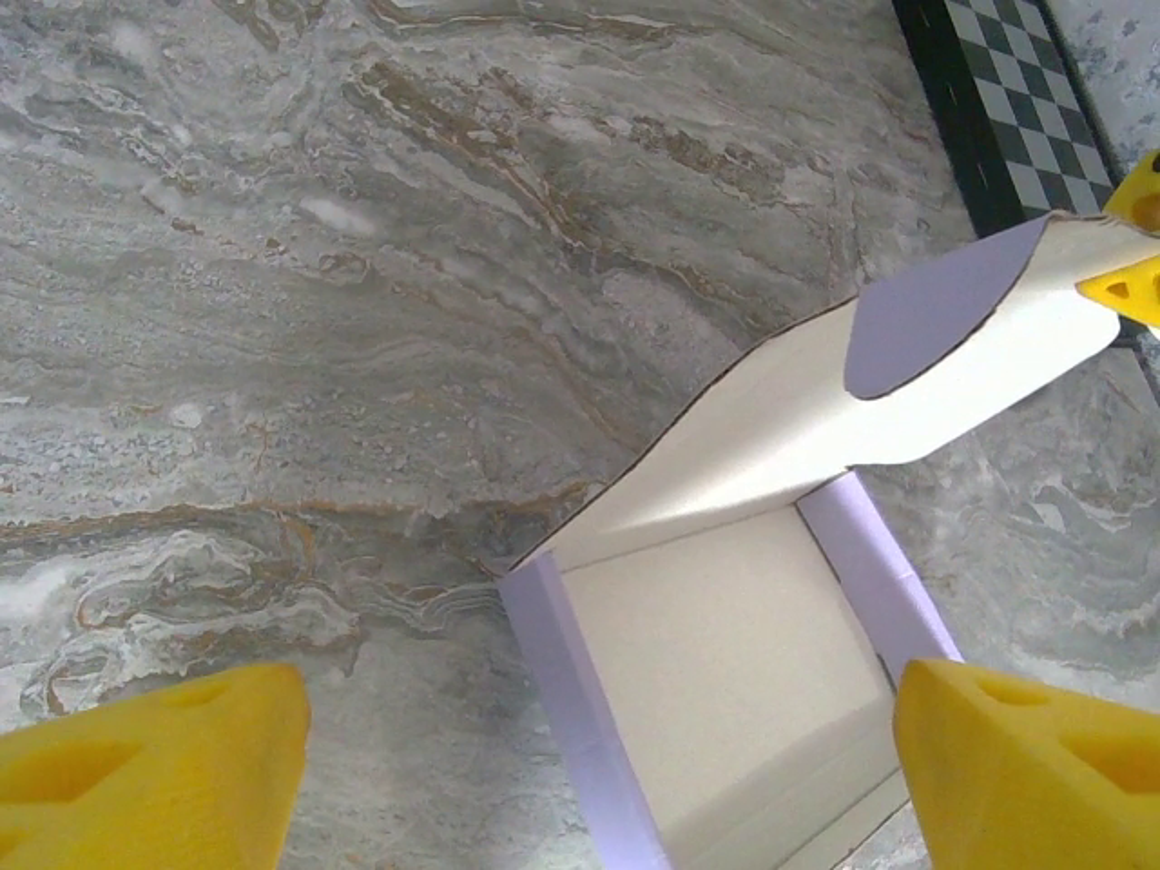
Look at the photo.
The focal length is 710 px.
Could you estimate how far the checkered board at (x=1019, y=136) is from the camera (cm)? It's roughly 57.5 centimeters from the lens.
